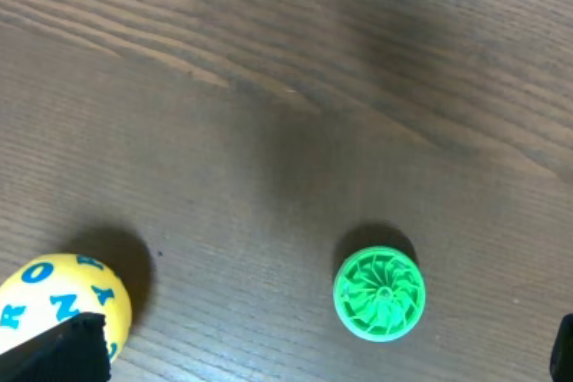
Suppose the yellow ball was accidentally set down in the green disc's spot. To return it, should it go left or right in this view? Left
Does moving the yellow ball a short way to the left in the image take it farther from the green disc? Yes
